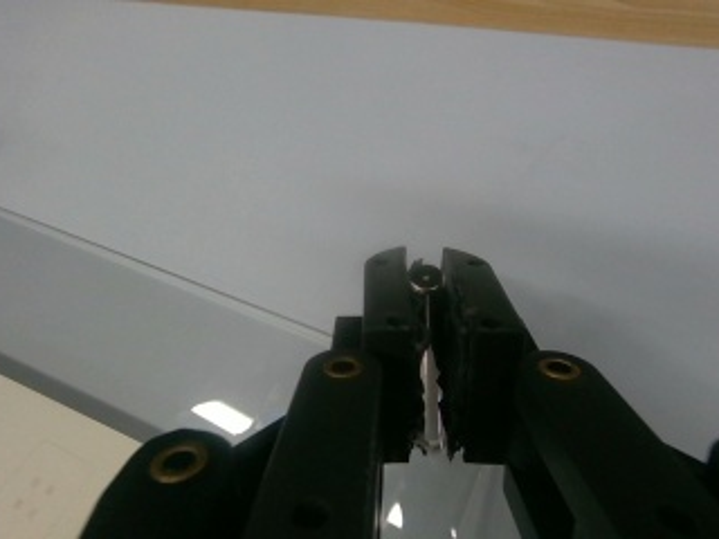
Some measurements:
Estimate depth: pixel <495, 299>.
=> approximately 8.3 centimetres
Can you tell how far pixel <403, 28> is from the camera?
=> approximately 22.9 centimetres
Estimate depth: pixel <560, 326>.
=> approximately 13.9 centimetres
I need the actual distance from pixel <560, 326> to pixel <628, 466>, not the on-screen one.
=> approximately 9.2 centimetres
Say how far pixel <495, 299> is from pixel <645, 216>.
=> approximately 9.6 centimetres
